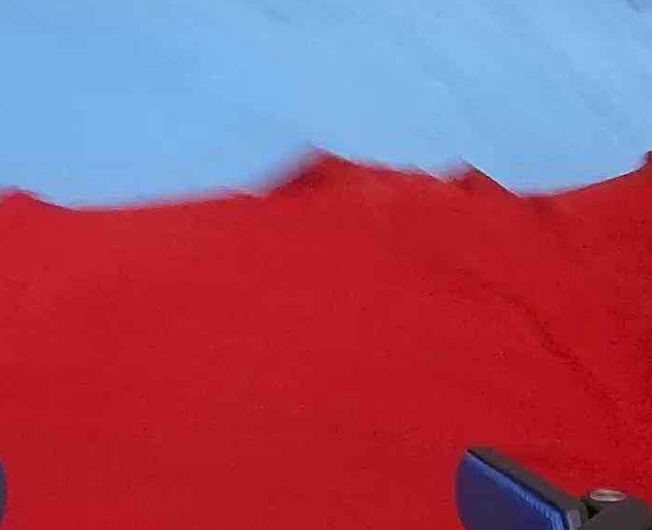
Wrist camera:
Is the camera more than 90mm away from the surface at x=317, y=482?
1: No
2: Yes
2
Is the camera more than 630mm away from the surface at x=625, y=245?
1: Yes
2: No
2
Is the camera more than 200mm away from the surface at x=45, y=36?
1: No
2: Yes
2
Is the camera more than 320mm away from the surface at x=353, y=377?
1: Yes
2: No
2
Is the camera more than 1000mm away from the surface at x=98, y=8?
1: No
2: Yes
1
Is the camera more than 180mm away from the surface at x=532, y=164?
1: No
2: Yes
2
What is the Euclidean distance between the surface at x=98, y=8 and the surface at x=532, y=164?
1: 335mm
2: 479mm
1
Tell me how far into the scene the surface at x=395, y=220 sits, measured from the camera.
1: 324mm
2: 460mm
1
